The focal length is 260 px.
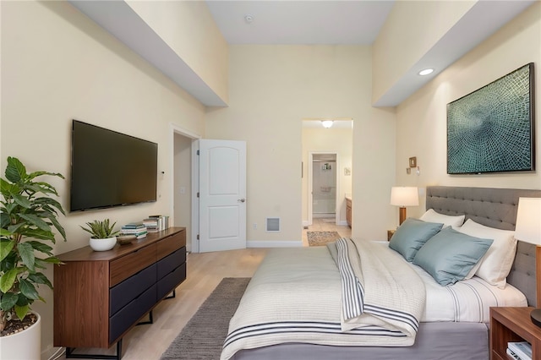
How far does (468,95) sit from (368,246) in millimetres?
1803

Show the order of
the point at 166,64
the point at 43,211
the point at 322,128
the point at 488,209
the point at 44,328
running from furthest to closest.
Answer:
1. the point at 322,128
2. the point at 166,64
3. the point at 488,209
4. the point at 44,328
5. the point at 43,211

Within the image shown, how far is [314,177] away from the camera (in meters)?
9.73

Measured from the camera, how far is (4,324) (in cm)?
136

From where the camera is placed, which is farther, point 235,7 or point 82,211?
point 235,7

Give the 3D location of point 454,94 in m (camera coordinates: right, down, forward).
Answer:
(2.05, -0.95, 2.89)

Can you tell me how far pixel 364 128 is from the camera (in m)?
4.85

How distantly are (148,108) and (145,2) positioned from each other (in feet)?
3.55

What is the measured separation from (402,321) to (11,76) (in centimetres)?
276

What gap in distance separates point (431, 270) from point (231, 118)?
13.4ft

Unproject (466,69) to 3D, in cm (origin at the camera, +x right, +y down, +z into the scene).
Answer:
(203, -114, 270)

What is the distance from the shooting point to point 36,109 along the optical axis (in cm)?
171

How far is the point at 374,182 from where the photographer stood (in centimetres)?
485

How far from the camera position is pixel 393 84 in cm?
370

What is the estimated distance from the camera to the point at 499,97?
2.19 m

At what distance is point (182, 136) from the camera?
15.3ft

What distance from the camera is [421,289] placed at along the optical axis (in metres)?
1.69

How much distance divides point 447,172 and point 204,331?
3.03 metres

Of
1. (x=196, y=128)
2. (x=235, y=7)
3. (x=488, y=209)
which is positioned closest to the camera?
(x=488, y=209)

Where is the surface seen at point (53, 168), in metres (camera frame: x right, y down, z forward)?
(-1.53, -0.08, 1.84)

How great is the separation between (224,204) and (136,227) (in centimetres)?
246

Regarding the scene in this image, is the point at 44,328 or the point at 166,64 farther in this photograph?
the point at 166,64

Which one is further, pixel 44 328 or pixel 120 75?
pixel 120 75
